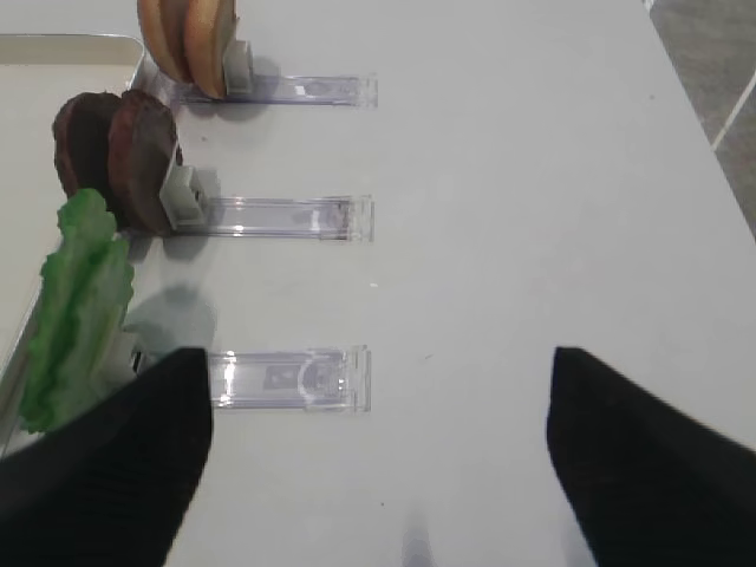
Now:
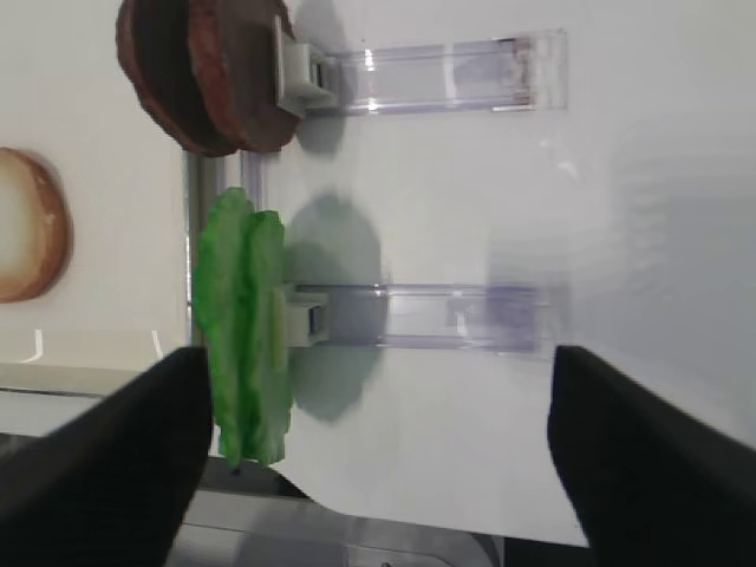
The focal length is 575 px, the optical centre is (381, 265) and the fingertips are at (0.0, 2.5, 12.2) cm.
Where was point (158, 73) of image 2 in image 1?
[79, 140]
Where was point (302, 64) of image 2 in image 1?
[186, 176]
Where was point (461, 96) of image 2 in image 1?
[300, 230]
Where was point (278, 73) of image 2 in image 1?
[165, 176]
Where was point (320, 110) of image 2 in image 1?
[188, 228]
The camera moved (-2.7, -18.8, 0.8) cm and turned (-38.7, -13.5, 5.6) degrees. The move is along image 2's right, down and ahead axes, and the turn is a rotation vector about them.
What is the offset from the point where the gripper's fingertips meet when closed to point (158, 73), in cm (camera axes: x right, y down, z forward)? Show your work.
Same point in image 1: (79, 140)
Lens distortion: small
Without the rotation = (79, 140) rotated by (38.7, 13.5, -5.6) degrees = (105, -339)
Disparity in y = -339 - 73 = -412 px
Pixels from centre = -339 - 265 = -604 px
Depth = (focal length * move down - pixels from centre * move ahead) / disparity = (575 * (-18.8) - (-604) * 0.8) / (-412) = (-10810 - (-483.2)) / (-412) = -10326.8 / (-412) = 25.1 cm
Right of the camera ~ -9.6 cm
Down from the camera ~ -8.2 cm
Offset = (right, down, depth) - fingertips = (-9.6, -8.2, 25.1) - (0.0, 2.5, 12.2) = (-9.6, -10.7, 12.9) cm
Between the fingers? no
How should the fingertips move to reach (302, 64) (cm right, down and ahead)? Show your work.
Same point in image 1: (186, 176)
Lens distortion: small
Without the rotation = (186, 176) rotated by (38.7, 13.5, -5.6) degrees = (250, -310)
Disparity in y = -310 - 64 = -374 px
Pixels from centre = -310 - 265 = -575 px
Depth = (focal length * move down - pixels from centre * move ahead) / disparity = (575 * (-18.8) - (-575) * 0.8) / (-374) = (-10810 - (-460)) / (-374) = -10350 / (-374) = 27.7 cm
Right of the camera = (x - centre x) * depth / focal length = (302 - 381) * 27.7 / 575 = -3.8 cm
Down from the camera = (y - centre y) * depth / focal length = (64 - 265) * 27.7 / 575 = -9.7 cm
Offset = (right, down, depth) - fingertips = (-3.8, -9.7, 27.7) - (0.0, 2.5, 12.2) = (-3.8, -12.2, 15.5) cm
Between the fingers? no
